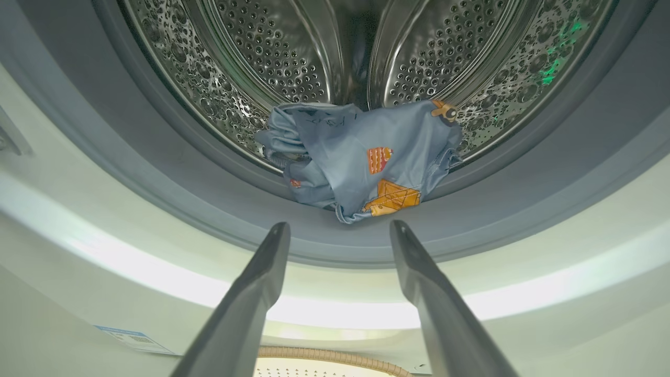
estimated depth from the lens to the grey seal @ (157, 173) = 0.150 m
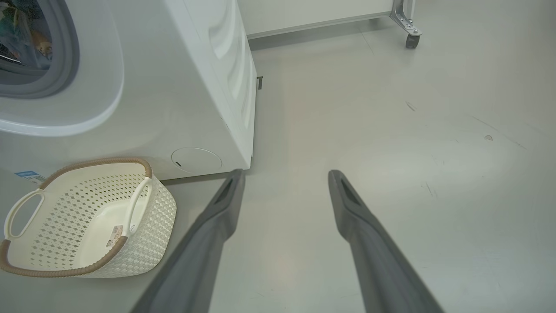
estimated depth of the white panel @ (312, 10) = 0.807 m
